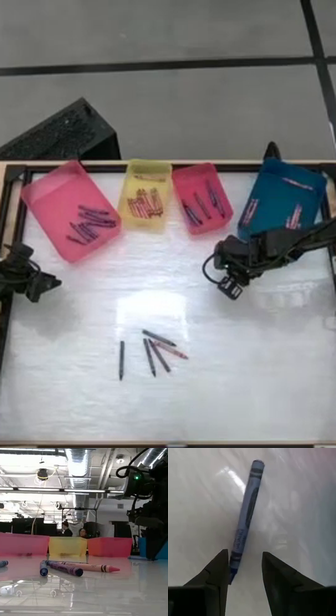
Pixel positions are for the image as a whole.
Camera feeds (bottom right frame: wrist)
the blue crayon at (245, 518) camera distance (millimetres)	107
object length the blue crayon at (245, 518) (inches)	4
